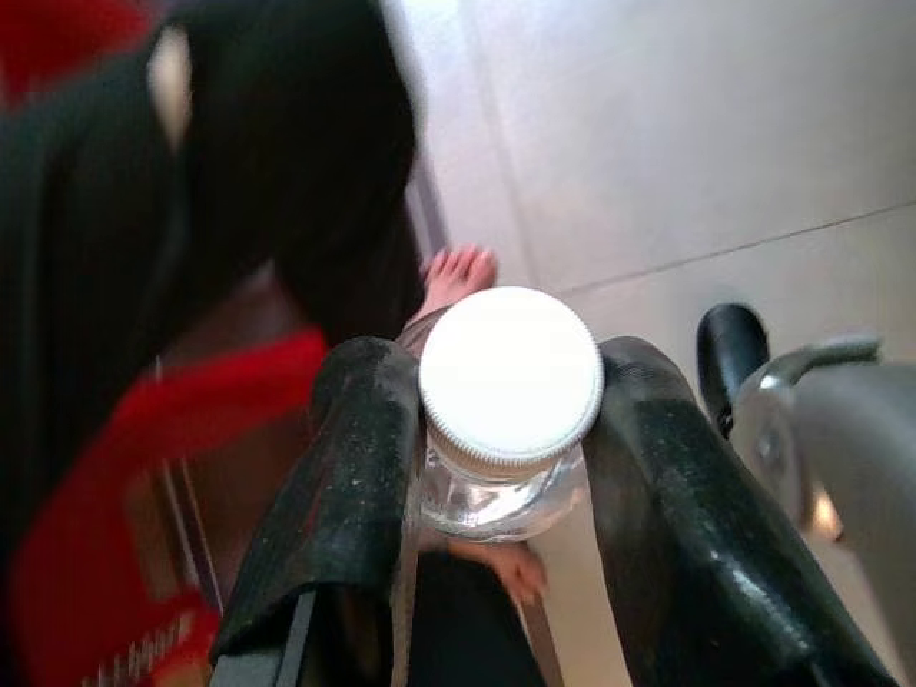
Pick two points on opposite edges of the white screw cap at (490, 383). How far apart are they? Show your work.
True size ≈ 2.7 cm
Opposite edges: (420, 383), (603, 383)
Size in the image = 603 − 420 = 183 px
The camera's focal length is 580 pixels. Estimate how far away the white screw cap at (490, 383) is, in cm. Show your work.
Distance = focal length × true size ÷ size in the image = 580 × 2.7 ÷ 183 = 8.6 cm
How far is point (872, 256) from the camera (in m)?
0.590
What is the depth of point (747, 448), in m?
0.326
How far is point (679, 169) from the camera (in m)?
0.627
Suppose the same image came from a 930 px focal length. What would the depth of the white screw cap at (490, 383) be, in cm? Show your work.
Distance = focal length × true size ÷ size in the image = 930 × 2.7 ÷ 183 = 13.7 cm
